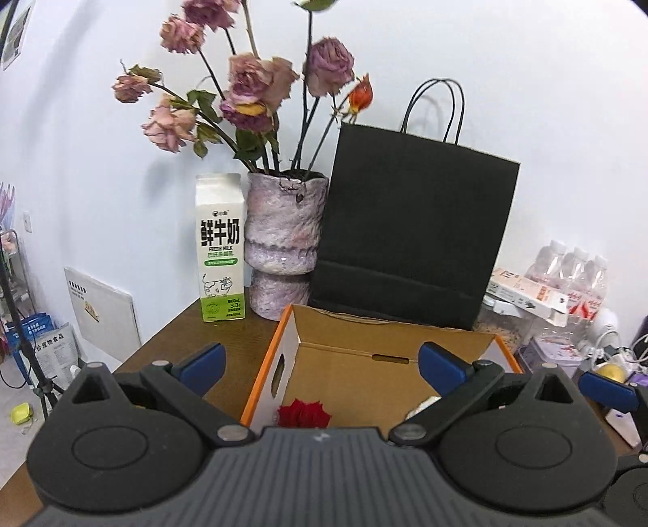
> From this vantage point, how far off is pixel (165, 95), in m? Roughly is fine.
0.30 meters.
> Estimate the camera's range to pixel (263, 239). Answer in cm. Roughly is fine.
44 centimeters.
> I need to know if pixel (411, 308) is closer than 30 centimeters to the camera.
No.
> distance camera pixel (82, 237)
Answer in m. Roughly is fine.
0.75 meters.
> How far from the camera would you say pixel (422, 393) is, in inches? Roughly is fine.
15 inches.
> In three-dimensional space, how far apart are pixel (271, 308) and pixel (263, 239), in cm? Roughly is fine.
13 centimeters.
